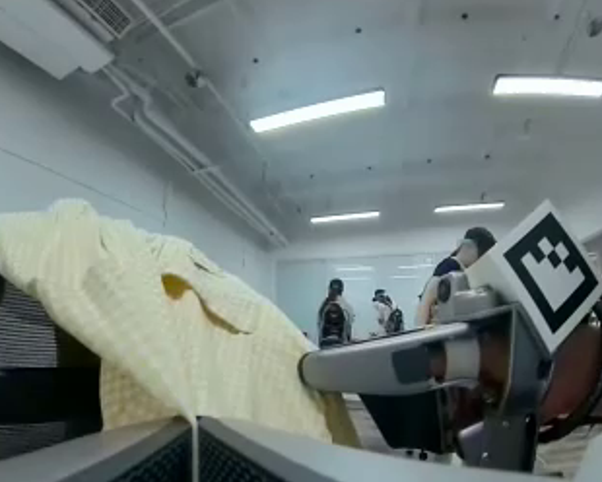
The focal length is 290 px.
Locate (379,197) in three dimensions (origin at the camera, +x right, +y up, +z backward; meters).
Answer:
(1.656, 0.911, -6.484)

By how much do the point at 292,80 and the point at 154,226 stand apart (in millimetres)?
2345

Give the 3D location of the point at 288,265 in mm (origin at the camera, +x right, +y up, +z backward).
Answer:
(-258, -518, -6440)

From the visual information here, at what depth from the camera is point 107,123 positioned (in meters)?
2.433

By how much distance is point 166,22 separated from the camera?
2.074 metres

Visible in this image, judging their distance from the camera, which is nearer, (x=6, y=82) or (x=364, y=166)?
(x=6, y=82)

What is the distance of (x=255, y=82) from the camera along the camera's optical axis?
10.828ft

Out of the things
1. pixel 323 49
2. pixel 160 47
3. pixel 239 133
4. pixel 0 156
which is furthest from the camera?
pixel 239 133

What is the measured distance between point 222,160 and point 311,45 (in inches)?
84.00

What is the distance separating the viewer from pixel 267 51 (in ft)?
9.451

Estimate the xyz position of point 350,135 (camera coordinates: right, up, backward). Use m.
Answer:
(0.795, 1.597, -4.618)

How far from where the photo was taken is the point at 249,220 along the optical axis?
5.281 metres

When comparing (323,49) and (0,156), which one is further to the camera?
(323,49)

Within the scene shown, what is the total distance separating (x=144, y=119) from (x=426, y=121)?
380.2 cm

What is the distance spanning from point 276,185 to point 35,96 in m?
4.567

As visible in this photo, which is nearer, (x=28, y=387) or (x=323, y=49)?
(x=28, y=387)

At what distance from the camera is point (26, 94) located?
151.4 centimetres

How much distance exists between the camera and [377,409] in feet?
0.655

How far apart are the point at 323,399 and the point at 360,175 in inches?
236.62

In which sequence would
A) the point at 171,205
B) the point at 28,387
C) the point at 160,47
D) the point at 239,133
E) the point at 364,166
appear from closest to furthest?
the point at 28,387
the point at 160,47
the point at 171,205
the point at 239,133
the point at 364,166

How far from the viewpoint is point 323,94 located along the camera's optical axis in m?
3.663

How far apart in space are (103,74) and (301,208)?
480.2 centimetres

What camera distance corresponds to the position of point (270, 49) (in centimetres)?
286.4
